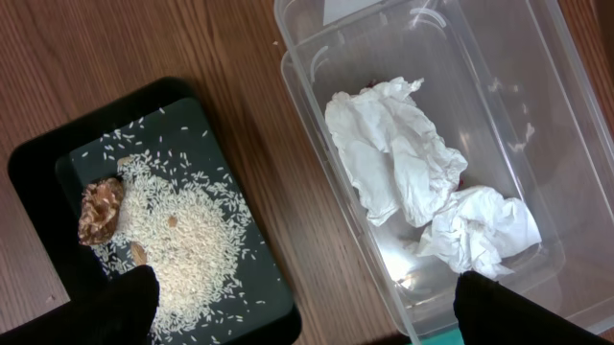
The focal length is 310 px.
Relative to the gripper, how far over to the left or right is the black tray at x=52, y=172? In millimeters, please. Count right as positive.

-260

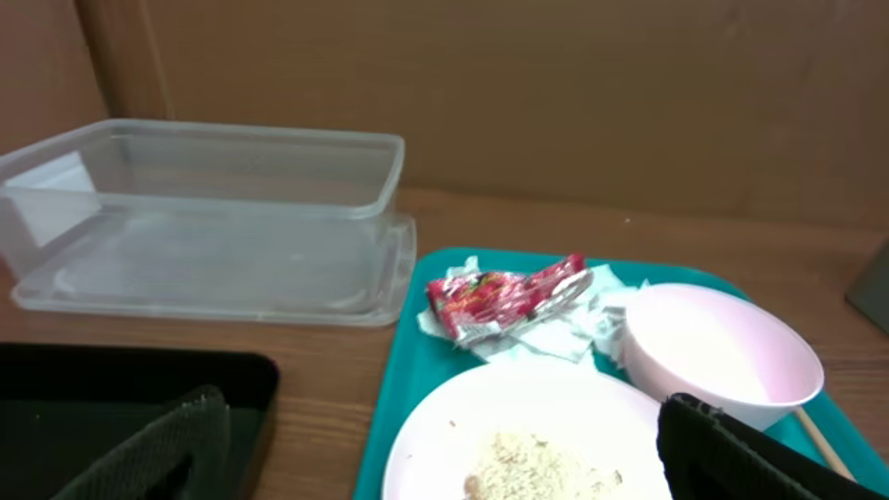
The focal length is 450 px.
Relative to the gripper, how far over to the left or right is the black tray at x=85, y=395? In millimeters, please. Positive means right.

-230

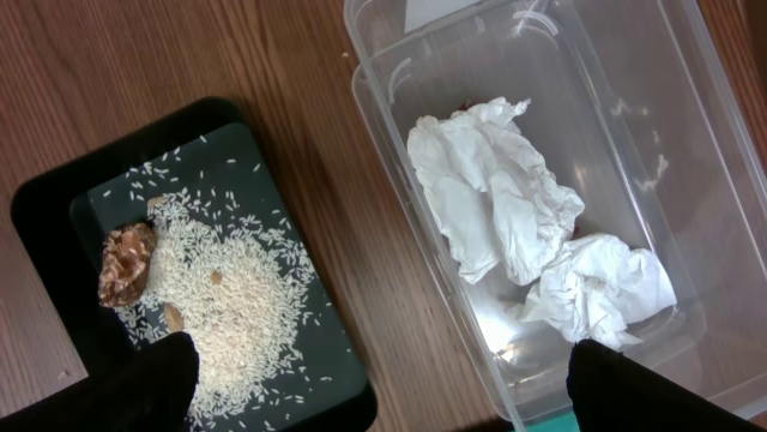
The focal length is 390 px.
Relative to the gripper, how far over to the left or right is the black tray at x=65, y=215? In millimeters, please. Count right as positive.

-259

